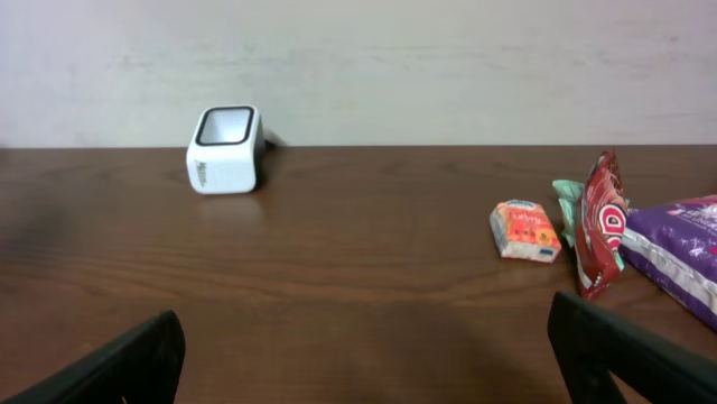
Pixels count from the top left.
110 centimetres: is the point at (206, 31) farther than that from the camera? Write 1 for yes and 0 for no.
Answer:
0
I want to know how far the point at (208, 82) is from the camera. Use a full sentence.
Answer:
From where the picture was taken, the point at (208, 82) is about 57.8 centimetres away.
Where along the depth axis is the point at (151, 164), counting from the camera? Use a full sentence.
Answer:
In camera coordinates, the point at (151, 164) has a depth of 57.9 centimetres.
what is the distance from camera to the point at (258, 202) minus the distance to the point at (63, 354)
Use a full sentence.
Answer:
Seen from the camera, the point at (258, 202) lies further off than the point at (63, 354) by about 18.8 centimetres.
